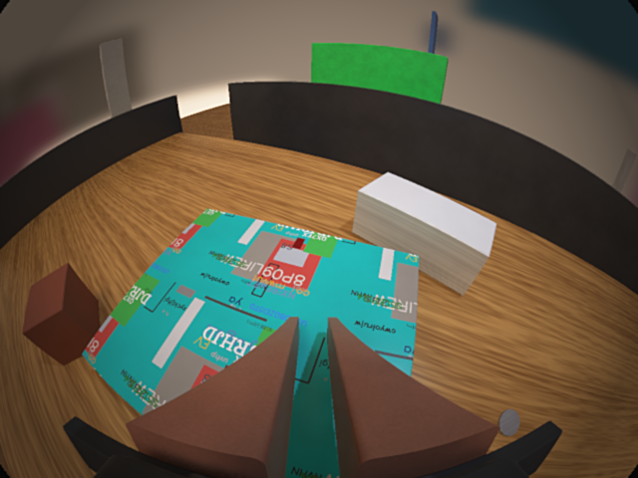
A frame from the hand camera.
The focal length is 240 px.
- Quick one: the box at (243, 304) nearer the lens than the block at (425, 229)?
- Yes
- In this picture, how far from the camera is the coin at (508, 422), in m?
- 0.096 metres, roughly.
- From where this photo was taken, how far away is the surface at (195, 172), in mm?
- 351 millimetres from the camera.
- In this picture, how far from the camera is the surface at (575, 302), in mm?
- That's 166 millimetres.
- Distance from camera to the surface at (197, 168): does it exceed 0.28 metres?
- Yes
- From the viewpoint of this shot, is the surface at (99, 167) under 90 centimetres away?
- Yes
